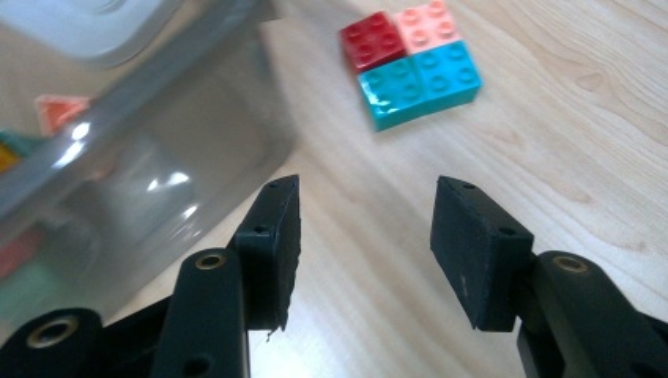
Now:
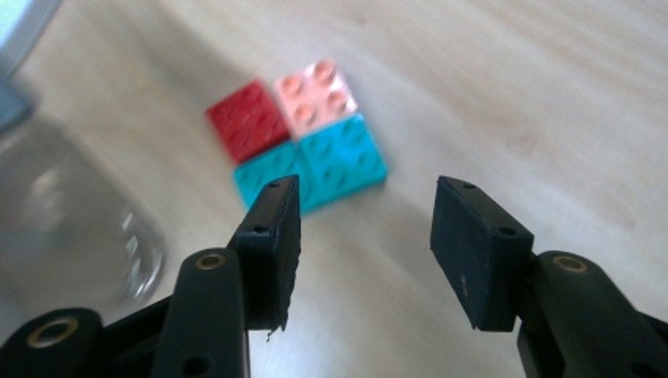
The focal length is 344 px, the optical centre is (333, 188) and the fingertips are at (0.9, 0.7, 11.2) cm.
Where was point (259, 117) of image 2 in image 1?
[381, 37]
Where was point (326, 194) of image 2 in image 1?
[433, 96]
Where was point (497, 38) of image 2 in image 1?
[576, 1]
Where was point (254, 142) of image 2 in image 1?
[376, 56]
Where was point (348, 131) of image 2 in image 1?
[453, 51]
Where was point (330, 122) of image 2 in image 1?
[438, 44]
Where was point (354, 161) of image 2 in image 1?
[455, 75]
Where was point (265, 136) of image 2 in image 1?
[385, 52]
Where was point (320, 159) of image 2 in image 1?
[429, 70]
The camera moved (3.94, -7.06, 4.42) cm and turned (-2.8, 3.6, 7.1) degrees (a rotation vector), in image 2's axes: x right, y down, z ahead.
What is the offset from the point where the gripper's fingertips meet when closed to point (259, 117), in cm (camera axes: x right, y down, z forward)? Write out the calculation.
Same point in image 1: (381, 37)
Lens distortion: small
With the camera's turn undone = (381, 37) rotated by (2.8, -3.6, -7.1) degrees = (340, 14)
Parallax in y = 14 - 117 = -103 px
Pixels from centre = 14 - 188 = -174 px
Depth = (focal length * move down - pixels from centre * move ahead) / parallax = (344 * (-7.06) - (-174) * 4.42) / (-103) = (-2428.64 - (-769.08)) / (-103) = -1659.56 / (-103) = 16.1 cm
Right of the camera = (x - centre x) * depth / focal length = (259 - 333) * 16.1 / 344 = -3.5 cm
Down from the camera = (y - centre y) * depth / focal length = (117 - 188) * 16.1 / 344 = -3.3 cm
From the fingertips = (right, down, depth) - fingertips = (-3.5, -3.3, 16.1) - (0.9, 0.7, 11.2) = (-4.4, -4.0, 4.9) cm
Would closing now pinch that exact spot? no
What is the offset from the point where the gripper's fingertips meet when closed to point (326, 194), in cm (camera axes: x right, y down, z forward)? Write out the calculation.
Same point in image 1: (433, 96)
Lens distortion: small
With the camera's turn undone = (433, 96) rotated by (2.8, -3.6, -7.1) degrees = (398, 69)
Parallax in y = 69 - 194 = -125 px
Pixels from centre = 69 - 188 = -119 px
Depth = (focal length * move down - pixels from centre * move ahead) / parallax = (344 * (-7.06) - (-119) * 4.42) / (-125) = (-2428.64 - (-525.98)) / (-125) = -1902.66 / (-125) = 15.2 cm
Right of the camera = (x - centre x) * depth / focal length = (326 - 333) * 15.2 / 344 = -0.3 cm
Down from the camera = (y - centre y) * depth / focal length = (194 - 188) * 15.2 / 344 = 0.3 cm
From the fingertips = (right, down, depth) - fingertips = (-0.3, 0.3, 15.2) - (0.9, 0.7, 11.2) = (-1.2, -0.4, 4.0) cm
Would closing now pinch that exact spot? no
